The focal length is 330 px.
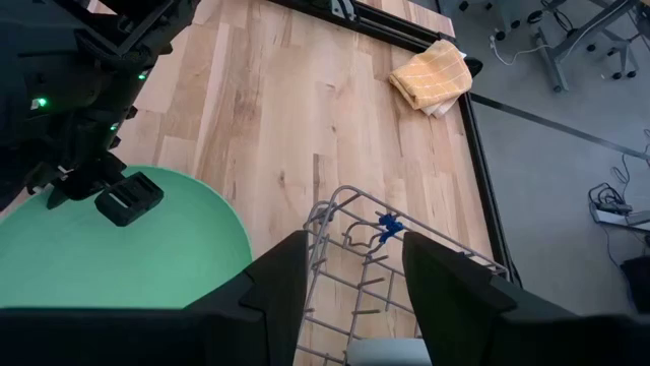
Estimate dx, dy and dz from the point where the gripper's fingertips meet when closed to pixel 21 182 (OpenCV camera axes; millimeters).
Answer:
(-227, -20, 120)

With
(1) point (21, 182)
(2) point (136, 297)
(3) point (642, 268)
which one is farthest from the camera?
(3) point (642, 268)

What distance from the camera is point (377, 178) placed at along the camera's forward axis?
22.64 inches

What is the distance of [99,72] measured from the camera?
0.22 m

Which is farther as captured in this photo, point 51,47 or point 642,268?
point 642,268

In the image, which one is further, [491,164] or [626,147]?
[626,147]

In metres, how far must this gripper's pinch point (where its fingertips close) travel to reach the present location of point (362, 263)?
0.40

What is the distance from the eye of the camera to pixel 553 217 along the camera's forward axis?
2.04 m

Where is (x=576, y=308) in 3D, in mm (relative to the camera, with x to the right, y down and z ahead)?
(1380, 682, 1788)

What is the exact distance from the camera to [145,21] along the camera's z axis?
0.22 metres

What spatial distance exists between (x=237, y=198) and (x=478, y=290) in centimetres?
42.9

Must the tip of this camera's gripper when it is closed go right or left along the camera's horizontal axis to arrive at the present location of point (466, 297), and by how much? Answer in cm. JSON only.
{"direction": "right", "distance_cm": 1.9}

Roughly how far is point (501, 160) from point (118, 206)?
87.20 inches

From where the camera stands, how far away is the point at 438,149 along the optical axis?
665mm

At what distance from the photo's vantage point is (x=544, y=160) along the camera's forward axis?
2.26 m

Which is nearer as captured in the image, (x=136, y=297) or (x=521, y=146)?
(x=136, y=297)

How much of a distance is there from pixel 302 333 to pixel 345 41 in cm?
57.0

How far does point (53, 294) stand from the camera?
318 millimetres

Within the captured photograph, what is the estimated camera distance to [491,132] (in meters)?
2.15

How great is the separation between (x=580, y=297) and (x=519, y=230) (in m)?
0.50

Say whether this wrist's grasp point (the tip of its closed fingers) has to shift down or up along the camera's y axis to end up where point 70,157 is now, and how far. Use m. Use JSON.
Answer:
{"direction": "up", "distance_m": 0.041}

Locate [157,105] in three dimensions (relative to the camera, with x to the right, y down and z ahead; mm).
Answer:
(-246, -117, 475)

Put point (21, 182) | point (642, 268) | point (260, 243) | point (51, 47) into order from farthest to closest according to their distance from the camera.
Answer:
point (642, 268), point (260, 243), point (21, 182), point (51, 47)

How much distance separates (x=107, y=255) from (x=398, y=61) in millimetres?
657

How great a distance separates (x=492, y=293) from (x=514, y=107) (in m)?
2.74

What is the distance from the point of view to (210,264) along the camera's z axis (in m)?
0.37

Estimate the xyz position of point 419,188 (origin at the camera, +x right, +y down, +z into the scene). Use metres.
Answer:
(0.172, 0.006, 0.605)
